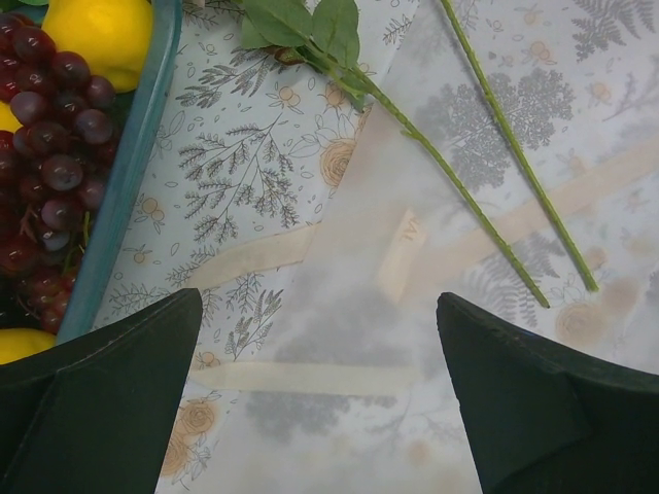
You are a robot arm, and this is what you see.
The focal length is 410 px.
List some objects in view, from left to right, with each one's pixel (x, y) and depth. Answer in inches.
- red grape bunch: [55, 169], 8.7 in
- yellow lemon: [112, 36], 9.6 in
- blue tray: [137, 141], 9.1 in
- beige masking tape strip: [271, 377], 13.1 in
- beige masking tape strip: [279, 250], 12.7 in
- translucent plastic sheet: [394, 236], 12.7 in
- beige masking tape strip: [409, 239], 12.8 in
- beige masking tape strip: [436, 267], 12.9 in

